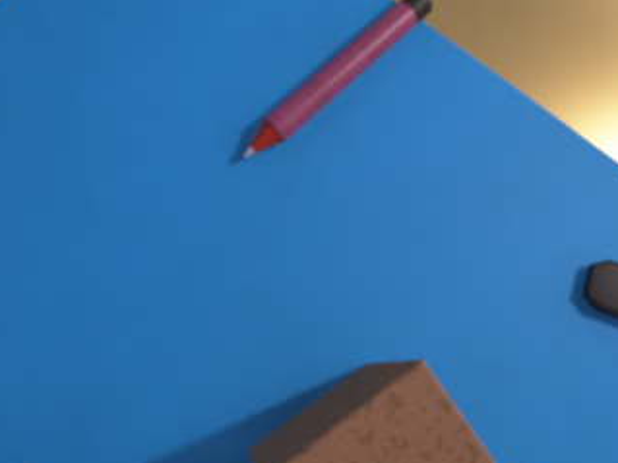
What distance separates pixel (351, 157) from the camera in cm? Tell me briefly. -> Roughly 26.5 centimeters from the viewpoint.
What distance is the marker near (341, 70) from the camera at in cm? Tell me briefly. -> Approximately 26.0 centimeters.
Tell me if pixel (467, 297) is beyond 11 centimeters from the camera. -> Yes
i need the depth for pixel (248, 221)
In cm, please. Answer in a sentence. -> The camera is 25.6 centimeters from pixel (248, 221).
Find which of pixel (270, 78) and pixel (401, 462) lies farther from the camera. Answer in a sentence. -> That's pixel (270, 78).
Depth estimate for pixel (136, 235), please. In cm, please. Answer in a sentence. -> Its depth is about 25.0 centimeters.
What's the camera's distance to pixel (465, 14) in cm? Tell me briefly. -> 28.7 centimeters, roughly.
